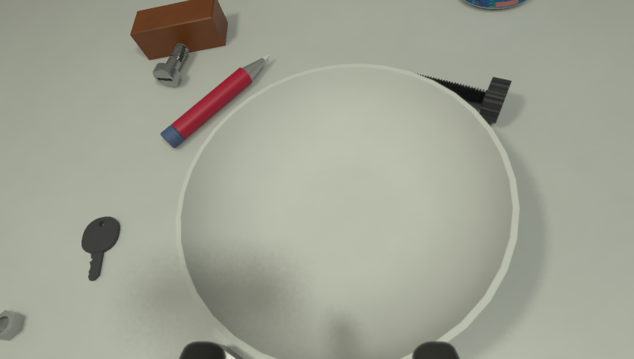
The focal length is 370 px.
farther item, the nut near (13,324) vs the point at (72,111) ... the point at (72,111)
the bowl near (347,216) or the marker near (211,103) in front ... the bowl
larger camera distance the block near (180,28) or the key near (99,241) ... the block
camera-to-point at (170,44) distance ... 34.4 cm
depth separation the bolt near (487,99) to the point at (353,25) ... 9.3 cm
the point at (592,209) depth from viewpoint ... 21.5 cm
